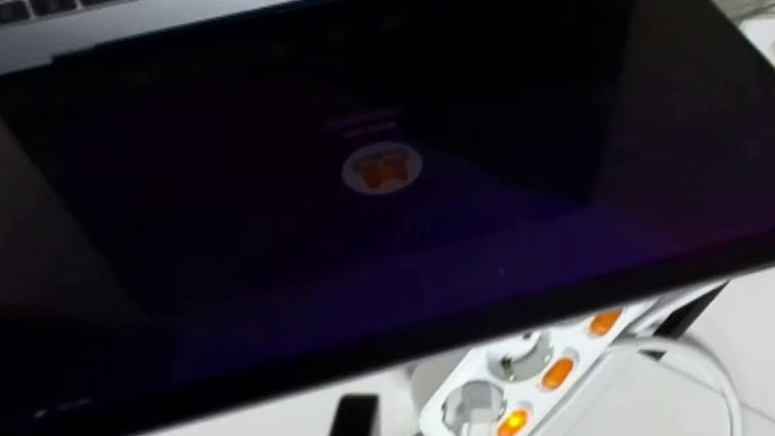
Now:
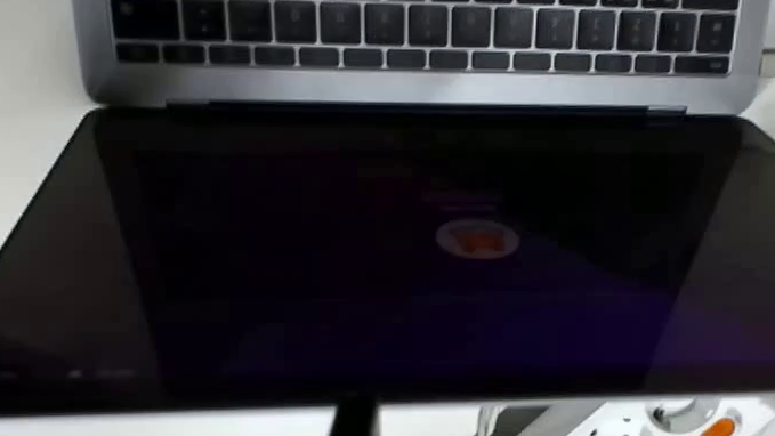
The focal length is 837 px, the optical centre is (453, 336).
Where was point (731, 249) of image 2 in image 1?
[631, 122]
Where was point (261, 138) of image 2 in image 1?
[155, 82]
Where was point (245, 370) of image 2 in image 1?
[194, 369]
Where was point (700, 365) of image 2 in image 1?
[604, 272]
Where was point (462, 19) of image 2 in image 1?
out of view
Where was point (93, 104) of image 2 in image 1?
out of view
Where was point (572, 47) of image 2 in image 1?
out of view
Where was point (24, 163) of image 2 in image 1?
out of view
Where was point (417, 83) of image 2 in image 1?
out of view
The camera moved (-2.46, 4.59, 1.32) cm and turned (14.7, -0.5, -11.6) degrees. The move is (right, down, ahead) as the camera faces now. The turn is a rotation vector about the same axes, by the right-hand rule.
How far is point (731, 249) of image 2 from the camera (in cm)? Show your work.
Same point in image 1: (631, 122)
Lens distortion: small
Without the rotation = (631, 122) rotated by (-14.7, 0.5, 11.6) degrees = (651, 379)
Parallax in y = 379 - 249 = 130 px
Pixels from centre = 379 - 336 = 43 px
Depth = (focal length * move down - pixels from centre * move ahead) / parallax = (837 * 4.59 - 43 * 1.32) / 130 = (3841.83 - 56.76) / 130 = 3785.07 / 130 = 29.1 cm
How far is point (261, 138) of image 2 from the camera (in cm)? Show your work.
Same point in image 1: (155, 82)
Lens distortion: small
Without the rotation = (155, 82) rotated by (-14.7, 0.5, 11.6) degrees = (211, 253)
Parallax in y = 253 - 138 = 115 px
Pixels from centre = 253 - 336 = -83 px
Depth = (focal length * move down - pixels from centre * move ahead) / parallax = (837 * 4.59 - (-83) * 1.32) / 115 = (3841.83 - (-109.56)) / 115 = 3951.39 / 115 = 34.4 cm
